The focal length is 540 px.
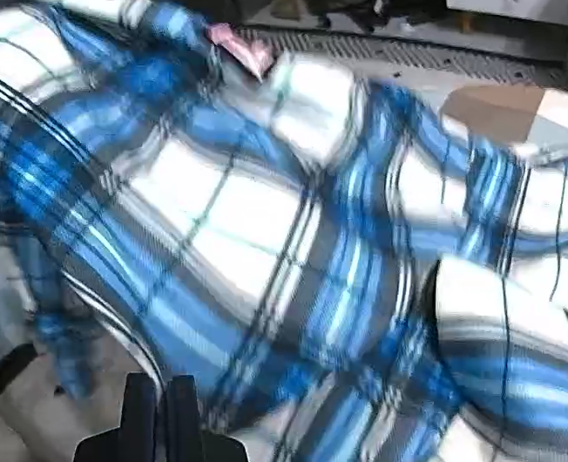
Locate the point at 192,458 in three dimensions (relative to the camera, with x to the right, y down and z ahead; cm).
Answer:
(-1.5, 4.1, 9.0)

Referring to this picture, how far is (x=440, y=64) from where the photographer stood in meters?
1.214

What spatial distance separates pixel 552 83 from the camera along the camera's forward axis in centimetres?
107.2

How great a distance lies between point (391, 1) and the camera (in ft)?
4.500

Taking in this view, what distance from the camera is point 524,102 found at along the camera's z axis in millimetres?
327

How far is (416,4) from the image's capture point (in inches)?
53.12

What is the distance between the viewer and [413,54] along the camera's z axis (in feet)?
4.154

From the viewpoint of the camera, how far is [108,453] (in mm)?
88

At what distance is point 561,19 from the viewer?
1077 mm

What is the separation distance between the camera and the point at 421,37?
1314 millimetres
